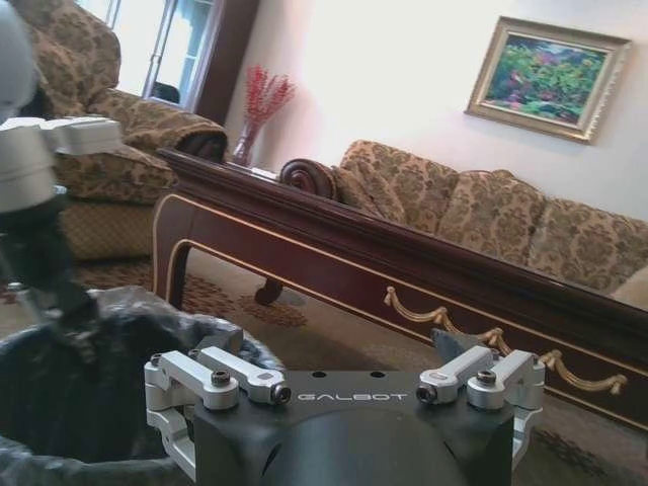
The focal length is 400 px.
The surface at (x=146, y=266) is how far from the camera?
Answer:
~62.9in.
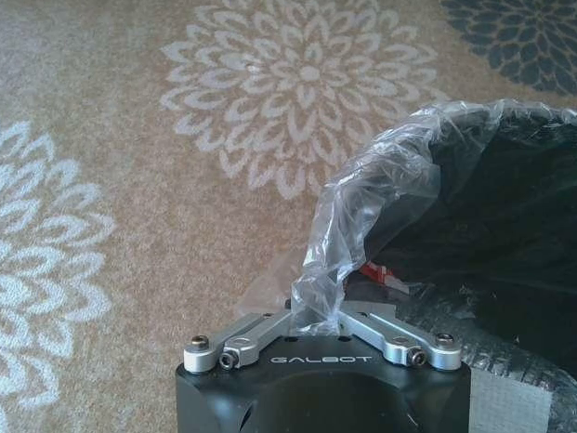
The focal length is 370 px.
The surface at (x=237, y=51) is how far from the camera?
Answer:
~23.0in.
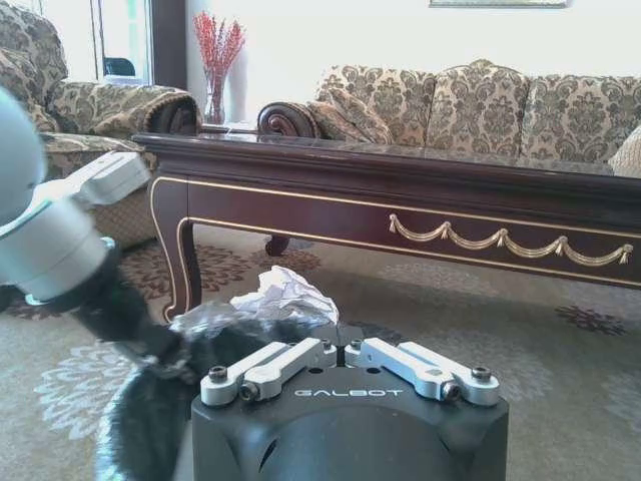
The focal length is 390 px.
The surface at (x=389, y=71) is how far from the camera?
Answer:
~94.9in.
